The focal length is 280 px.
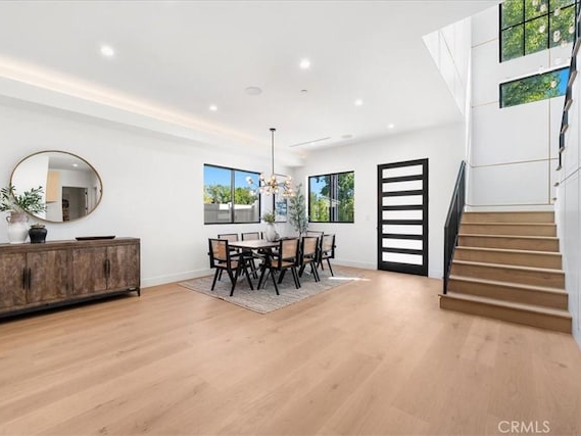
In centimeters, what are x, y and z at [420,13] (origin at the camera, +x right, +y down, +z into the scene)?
(114, -180, 247)

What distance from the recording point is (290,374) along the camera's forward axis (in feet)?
7.12

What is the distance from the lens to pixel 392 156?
6257 millimetres

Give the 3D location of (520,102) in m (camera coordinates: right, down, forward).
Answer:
(4.47, -2.25, 5.51)

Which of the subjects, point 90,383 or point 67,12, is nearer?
point 90,383

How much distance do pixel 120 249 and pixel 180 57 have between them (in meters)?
2.84

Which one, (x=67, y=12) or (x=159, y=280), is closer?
(x=67, y=12)

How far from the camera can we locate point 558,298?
126 inches

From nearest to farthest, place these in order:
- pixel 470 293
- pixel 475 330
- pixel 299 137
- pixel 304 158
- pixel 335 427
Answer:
1. pixel 335 427
2. pixel 475 330
3. pixel 470 293
4. pixel 299 137
5. pixel 304 158

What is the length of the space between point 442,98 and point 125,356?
521 centimetres

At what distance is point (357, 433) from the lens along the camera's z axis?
5.18 ft

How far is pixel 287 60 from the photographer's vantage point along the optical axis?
124 inches

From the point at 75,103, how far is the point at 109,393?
3.81 metres

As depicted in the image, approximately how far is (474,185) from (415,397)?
5.45 metres

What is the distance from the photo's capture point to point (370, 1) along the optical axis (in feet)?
7.61

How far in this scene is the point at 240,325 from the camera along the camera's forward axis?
3.15 m

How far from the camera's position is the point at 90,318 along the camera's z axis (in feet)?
11.0

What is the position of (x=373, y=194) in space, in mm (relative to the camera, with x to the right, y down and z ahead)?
(1943, -555, 6571)

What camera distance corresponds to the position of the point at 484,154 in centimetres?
585

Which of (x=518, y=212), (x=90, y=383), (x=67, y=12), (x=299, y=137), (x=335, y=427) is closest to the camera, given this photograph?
(x=335, y=427)

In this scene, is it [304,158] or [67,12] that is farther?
[304,158]

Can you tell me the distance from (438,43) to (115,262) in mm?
5241

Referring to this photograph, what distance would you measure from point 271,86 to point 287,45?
92 cm
